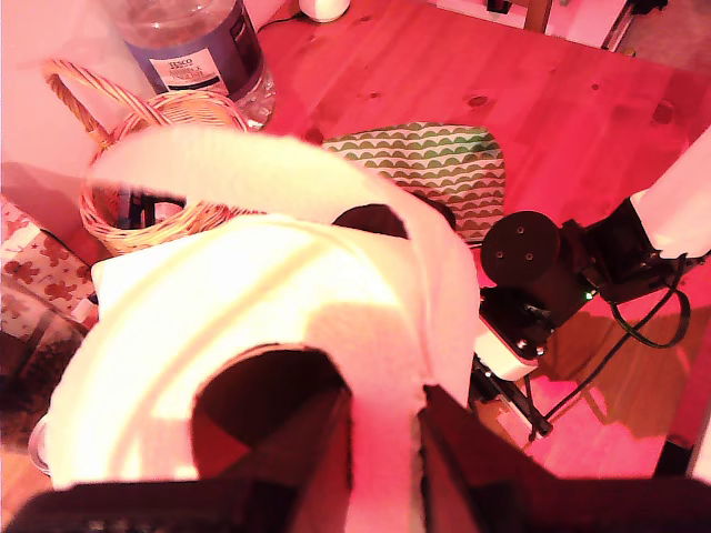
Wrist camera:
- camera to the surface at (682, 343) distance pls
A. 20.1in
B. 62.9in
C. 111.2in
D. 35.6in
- A
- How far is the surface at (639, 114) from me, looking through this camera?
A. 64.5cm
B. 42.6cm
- A
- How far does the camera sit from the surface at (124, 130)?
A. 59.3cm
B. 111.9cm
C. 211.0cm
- A
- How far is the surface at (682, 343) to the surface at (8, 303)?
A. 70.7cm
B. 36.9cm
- A
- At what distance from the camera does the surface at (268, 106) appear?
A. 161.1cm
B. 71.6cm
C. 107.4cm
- B
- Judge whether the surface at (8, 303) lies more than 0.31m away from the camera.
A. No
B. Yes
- B
